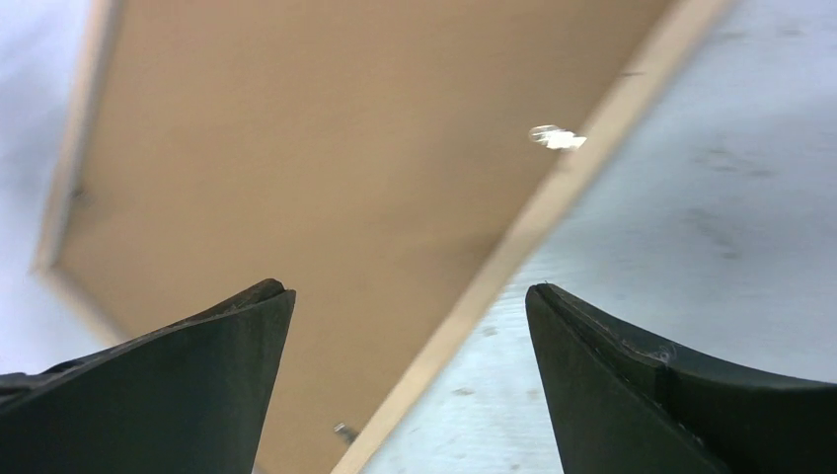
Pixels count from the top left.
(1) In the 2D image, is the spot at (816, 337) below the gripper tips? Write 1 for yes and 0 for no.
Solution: 1.
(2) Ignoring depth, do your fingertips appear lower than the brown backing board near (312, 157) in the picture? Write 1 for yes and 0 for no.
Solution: 1.
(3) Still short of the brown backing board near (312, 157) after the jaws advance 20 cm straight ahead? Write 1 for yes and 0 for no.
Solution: 0
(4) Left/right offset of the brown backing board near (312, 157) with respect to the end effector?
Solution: 62 mm left, roughly.
